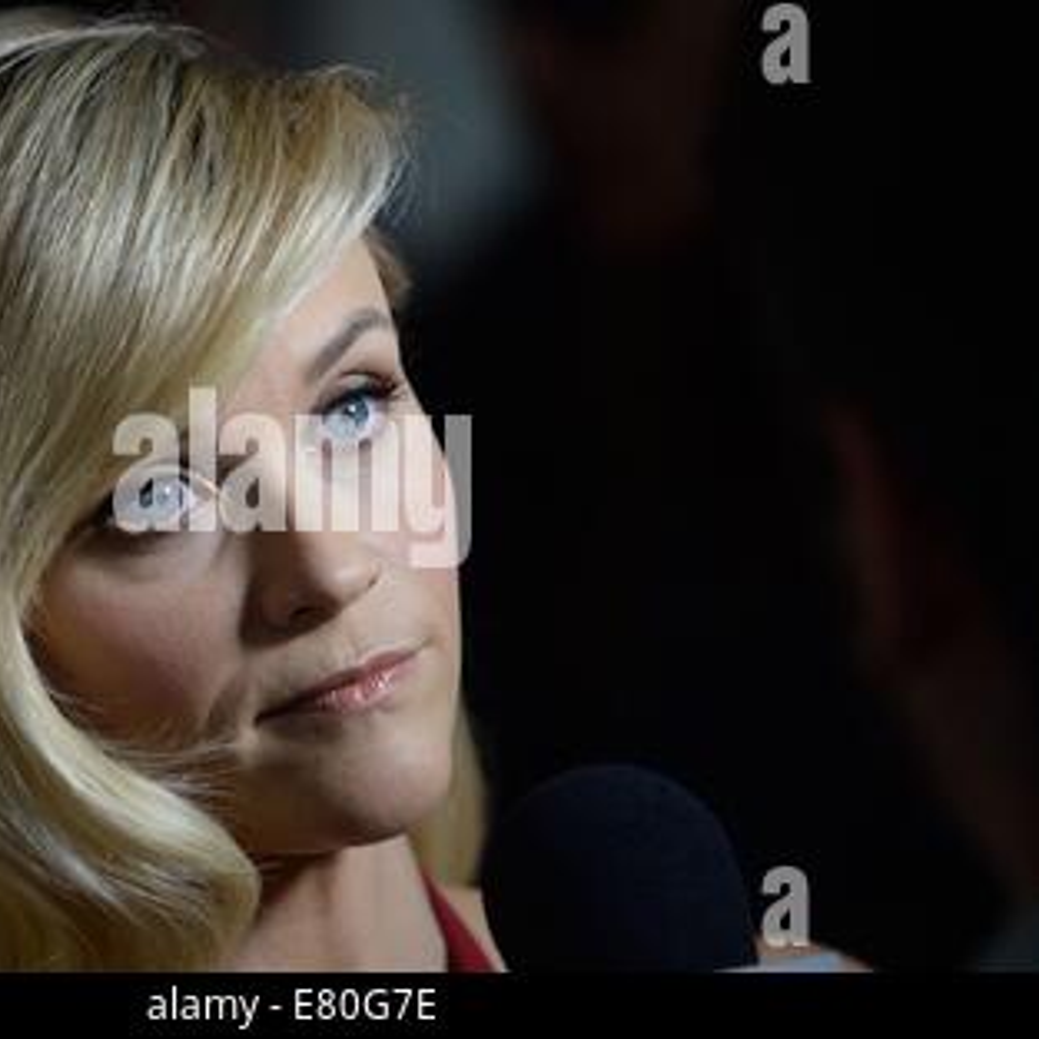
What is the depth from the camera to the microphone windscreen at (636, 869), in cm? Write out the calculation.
Edge pixels: (482, 889), (747, 889)
True size across the line of sight ~ 6.7 cm
Apparent size = 747 - 482 = 265 px
Focal length ~ 9810 px
Distance from the camera = focal length * true size / apparent size = 9810 * 6.7 / 265 = 248.0 cm
